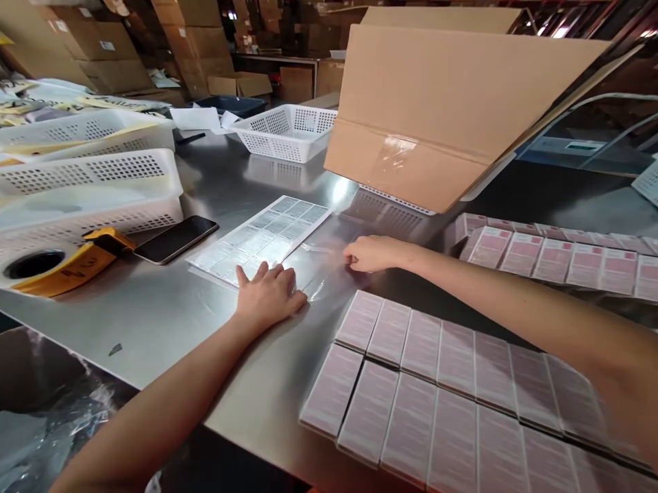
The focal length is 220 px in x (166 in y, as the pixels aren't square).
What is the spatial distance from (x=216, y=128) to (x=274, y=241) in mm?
863

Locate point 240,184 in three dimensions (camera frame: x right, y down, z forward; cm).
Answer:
(-36.7, -34.2, 85.8)

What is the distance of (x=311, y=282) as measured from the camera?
40.2 cm

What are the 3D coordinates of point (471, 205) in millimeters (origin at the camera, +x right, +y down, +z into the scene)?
(654, -250, 1053)

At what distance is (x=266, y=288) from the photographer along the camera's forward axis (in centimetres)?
31.7

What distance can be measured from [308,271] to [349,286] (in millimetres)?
86

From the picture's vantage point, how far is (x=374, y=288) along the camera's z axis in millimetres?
516

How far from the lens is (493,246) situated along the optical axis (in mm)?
430

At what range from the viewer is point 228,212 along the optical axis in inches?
31.41

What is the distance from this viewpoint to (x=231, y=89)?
2.633m

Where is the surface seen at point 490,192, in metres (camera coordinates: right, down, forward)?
(0.751, -0.338, 1.067)

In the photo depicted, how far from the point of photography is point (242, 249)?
0.437 metres

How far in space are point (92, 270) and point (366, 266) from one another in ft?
1.594

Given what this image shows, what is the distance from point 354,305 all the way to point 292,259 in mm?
171

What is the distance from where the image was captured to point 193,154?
0.934 metres

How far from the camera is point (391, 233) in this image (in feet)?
2.058
